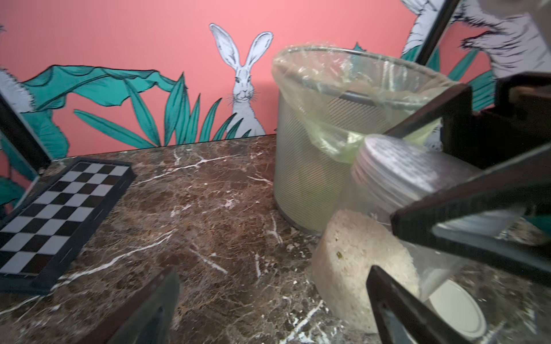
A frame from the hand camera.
Input: If the picture stays fixed, which way must the frame move to put the tall jar located at (397, 172) in the centre, right or left?
Output: right
Input: If both were identical tools, which would look larger to this wrist camera, the off-white moldy rice located at (356, 245) or the tall jar located at (397, 172)?
Output: the tall jar
Input: If the tall jar located at (397, 172) were moved to exactly where the off-white moldy rice located at (356, 245) is, would it look bigger in the photo?
Output: no
Input: Someone facing the camera is told to glance toward the tall jar located at (397, 172). With 12 o'clock straight ahead, should they glance nearer 3 o'clock or 9 o'clock?
Output: 9 o'clock
